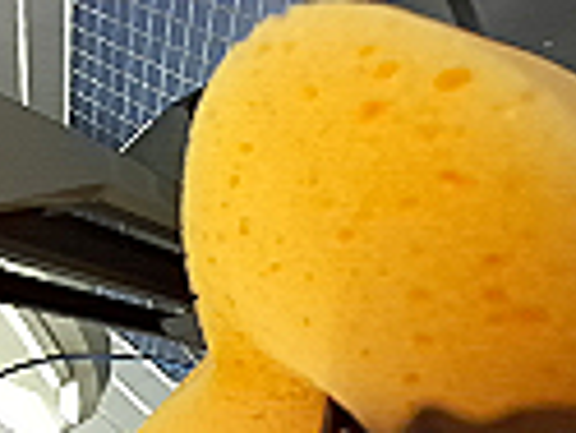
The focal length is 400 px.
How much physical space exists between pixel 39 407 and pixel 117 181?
61.2 centimetres

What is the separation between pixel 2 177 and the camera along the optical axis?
0.625 feet

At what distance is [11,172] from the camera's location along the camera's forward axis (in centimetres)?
19.4

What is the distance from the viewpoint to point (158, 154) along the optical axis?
0.561 m

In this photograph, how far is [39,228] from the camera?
20.3cm

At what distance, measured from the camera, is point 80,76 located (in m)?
1.026

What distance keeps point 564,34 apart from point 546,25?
1.4 centimetres

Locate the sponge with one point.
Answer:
(421,218)

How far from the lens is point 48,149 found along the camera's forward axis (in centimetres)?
20.9

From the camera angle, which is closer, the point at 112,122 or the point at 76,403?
the point at 76,403

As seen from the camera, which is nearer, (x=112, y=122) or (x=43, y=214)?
(x=43, y=214)

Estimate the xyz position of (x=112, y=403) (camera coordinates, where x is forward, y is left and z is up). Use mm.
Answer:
(1150, 495, -530)

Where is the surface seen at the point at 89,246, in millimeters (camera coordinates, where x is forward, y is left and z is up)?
(214, 104, -16)

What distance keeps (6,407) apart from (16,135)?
66.6cm

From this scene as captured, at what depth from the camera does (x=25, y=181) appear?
0.638 feet

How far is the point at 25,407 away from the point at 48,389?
0.212 feet

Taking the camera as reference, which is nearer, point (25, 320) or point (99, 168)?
point (99, 168)

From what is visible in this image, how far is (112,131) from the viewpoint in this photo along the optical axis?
1.030 meters
